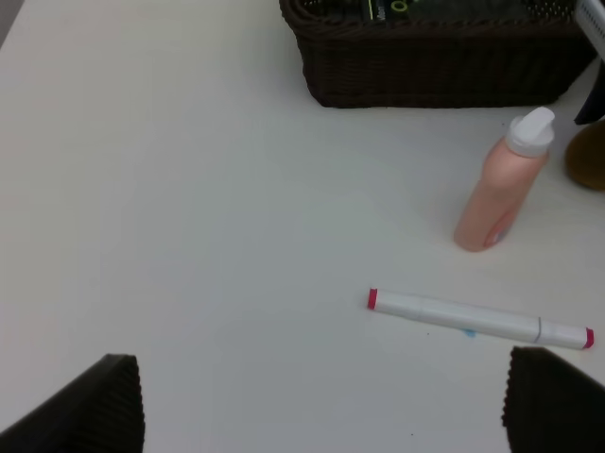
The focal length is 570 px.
Camera distance of the point at column 188, row 105?

52.6 centimeters

In terms of depth, which comes first from the camera: the point at column 152, row 438 or the point at column 324, row 255?

the point at column 152, row 438

Which of these is closer to the viewer: the point at column 560, row 416 or the point at column 210, row 421?

the point at column 560, row 416

Range to the point at column 246, row 239?

44.5 centimeters

Between the point at column 212, row 182 and the point at column 152, row 438, what's the distance?

20.6 centimeters

